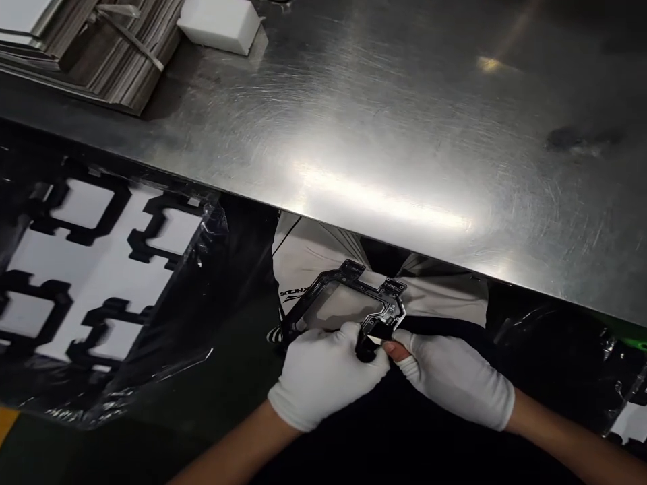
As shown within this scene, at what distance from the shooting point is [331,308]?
0.379 m

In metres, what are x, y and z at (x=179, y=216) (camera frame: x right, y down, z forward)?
(-0.269, -0.067, 0.492)

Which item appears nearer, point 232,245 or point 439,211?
point 439,211

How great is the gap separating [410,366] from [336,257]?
0.751ft

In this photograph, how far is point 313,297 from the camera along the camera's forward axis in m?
0.330

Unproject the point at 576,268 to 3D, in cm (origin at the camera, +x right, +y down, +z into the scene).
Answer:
(28.3, 4.0, 19.5)

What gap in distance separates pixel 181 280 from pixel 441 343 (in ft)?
1.311

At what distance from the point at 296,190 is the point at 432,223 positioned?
0.154 m

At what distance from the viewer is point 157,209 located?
490 millimetres

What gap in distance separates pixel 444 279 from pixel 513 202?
25.2 cm

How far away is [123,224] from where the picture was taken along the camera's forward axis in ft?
1.675

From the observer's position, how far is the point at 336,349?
0.247 metres

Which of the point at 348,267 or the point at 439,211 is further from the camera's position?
the point at 348,267

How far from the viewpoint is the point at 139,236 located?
487 millimetres

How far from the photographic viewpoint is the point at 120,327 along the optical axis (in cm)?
53.8

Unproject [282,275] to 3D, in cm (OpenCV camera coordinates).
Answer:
(-6.8, 7.8, 41.3)

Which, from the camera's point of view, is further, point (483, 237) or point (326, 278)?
point (326, 278)

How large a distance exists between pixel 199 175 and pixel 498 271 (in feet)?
1.158

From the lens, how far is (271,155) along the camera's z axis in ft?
0.807

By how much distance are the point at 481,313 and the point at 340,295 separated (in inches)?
10.95

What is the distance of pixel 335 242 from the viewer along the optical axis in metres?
0.395
